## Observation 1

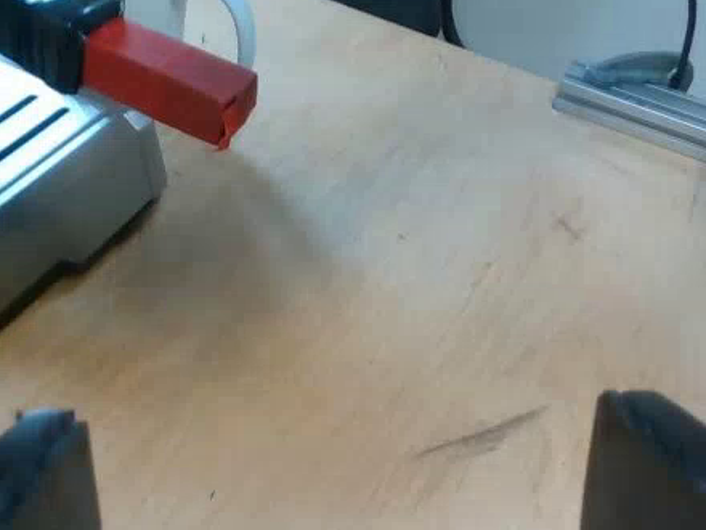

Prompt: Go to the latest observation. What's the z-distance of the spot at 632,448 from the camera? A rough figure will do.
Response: 104 mm

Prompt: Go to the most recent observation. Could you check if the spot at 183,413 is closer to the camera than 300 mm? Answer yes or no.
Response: no

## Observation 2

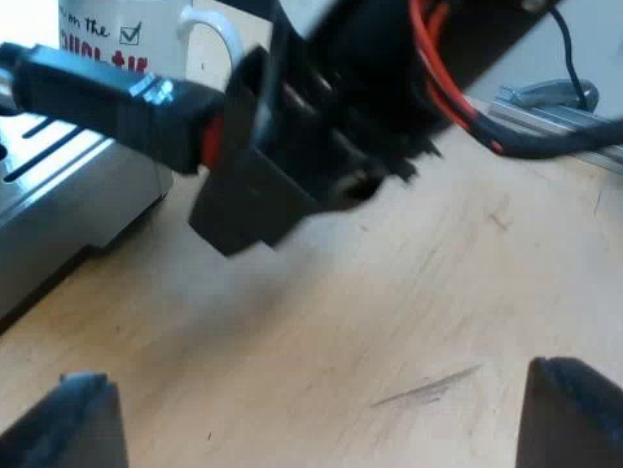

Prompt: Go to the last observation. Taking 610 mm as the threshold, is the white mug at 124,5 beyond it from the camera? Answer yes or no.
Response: no

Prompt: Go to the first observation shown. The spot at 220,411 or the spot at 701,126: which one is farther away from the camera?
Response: the spot at 701,126

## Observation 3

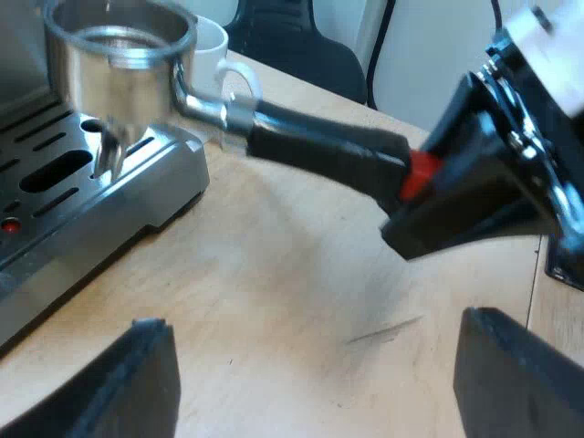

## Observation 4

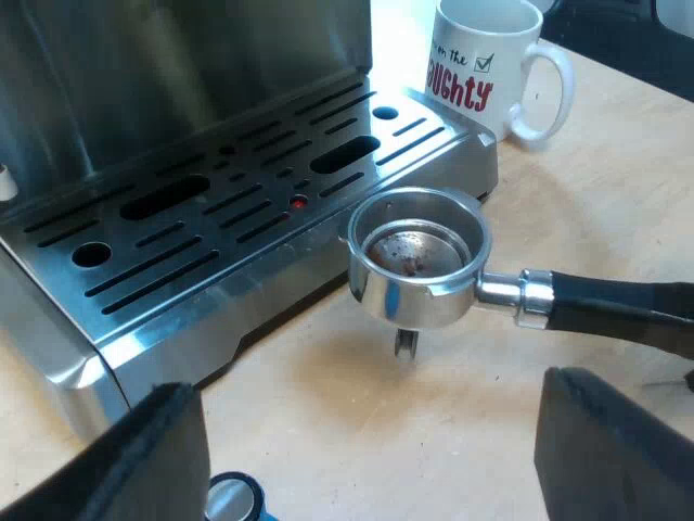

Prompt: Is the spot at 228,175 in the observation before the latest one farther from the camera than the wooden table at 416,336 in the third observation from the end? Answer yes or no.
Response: yes

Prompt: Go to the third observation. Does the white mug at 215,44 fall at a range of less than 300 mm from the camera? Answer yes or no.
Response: no

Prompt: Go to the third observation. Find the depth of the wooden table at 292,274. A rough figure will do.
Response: 419 mm

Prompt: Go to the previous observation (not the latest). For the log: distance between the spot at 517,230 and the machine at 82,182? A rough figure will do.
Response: 268 mm

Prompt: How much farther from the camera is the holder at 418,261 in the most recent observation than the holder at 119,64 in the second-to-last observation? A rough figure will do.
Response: 100 mm

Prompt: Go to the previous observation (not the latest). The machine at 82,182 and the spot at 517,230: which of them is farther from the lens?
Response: the machine at 82,182

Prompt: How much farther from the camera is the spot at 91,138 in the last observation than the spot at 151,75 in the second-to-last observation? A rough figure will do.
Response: 160 mm

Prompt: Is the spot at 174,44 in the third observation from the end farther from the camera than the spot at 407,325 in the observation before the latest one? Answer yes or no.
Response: yes

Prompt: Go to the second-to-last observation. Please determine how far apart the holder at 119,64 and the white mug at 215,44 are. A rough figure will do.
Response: 312 mm

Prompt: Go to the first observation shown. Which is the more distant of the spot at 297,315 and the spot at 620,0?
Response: the spot at 620,0

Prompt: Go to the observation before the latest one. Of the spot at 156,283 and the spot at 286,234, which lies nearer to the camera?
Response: the spot at 156,283

